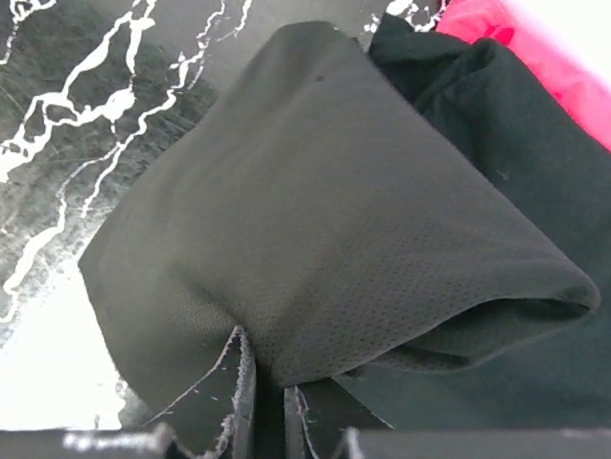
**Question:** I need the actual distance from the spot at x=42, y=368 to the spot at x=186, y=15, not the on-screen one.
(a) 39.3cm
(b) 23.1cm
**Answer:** (b)

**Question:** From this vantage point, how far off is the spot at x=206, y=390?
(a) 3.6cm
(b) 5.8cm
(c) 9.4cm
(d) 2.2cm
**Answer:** (c)

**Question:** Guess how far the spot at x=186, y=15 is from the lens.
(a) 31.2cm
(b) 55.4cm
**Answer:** (a)

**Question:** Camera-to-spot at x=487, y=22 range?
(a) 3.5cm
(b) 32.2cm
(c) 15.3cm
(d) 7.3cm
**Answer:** (b)

